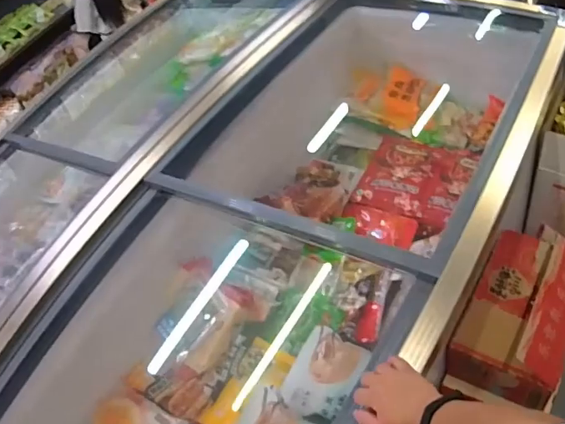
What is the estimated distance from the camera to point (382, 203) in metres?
1.36

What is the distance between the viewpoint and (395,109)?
1.54 metres

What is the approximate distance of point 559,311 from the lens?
2.609 ft

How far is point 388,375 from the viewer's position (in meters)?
0.65

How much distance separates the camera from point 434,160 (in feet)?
4.84

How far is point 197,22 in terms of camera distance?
135.78 inches

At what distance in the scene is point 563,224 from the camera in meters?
1.17

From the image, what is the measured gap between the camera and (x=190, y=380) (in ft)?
3.74

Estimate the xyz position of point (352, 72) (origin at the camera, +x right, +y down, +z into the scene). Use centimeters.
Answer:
(21.7, -45.2, 160.3)

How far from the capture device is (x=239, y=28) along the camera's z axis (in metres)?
1.70
